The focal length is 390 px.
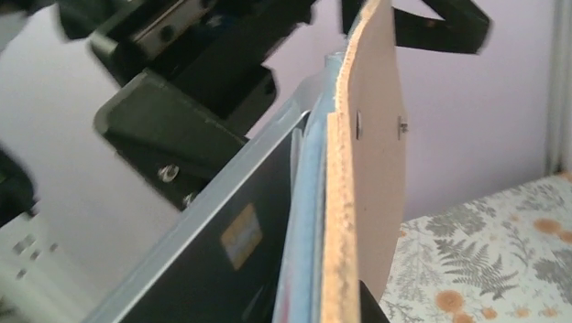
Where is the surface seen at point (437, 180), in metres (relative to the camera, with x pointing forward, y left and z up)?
(0.765, -0.305, -0.039)

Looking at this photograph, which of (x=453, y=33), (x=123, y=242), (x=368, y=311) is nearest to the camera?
(x=368, y=311)

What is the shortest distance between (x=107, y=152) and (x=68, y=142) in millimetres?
58

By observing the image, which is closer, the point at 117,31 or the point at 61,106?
the point at 117,31

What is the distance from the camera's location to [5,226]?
1.241ft

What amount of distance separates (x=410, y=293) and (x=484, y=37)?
53.5 centimetres

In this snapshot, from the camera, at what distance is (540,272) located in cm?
56.2

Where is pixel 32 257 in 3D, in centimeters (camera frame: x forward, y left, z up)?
(38.7, 23.5, -9.0)

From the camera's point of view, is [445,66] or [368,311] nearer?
[368,311]

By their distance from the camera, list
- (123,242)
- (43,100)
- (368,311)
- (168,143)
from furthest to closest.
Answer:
(123,242) > (43,100) > (168,143) > (368,311)

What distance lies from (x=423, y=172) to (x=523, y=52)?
28.2 cm

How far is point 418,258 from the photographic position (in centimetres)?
65.6

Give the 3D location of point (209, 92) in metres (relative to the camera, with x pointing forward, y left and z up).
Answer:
(0.163, 0.031, 0.028)

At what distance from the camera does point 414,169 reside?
0.747 metres

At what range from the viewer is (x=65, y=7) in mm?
184

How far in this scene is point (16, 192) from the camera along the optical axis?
15.36 inches

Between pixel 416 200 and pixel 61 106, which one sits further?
pixel 416 200

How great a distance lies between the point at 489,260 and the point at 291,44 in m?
0.471

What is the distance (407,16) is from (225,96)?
3.35 inches

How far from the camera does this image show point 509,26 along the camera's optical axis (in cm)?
64.5

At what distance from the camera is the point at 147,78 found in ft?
0.378

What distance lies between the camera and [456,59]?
660 millimetres

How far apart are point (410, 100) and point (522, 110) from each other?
0.788 ft
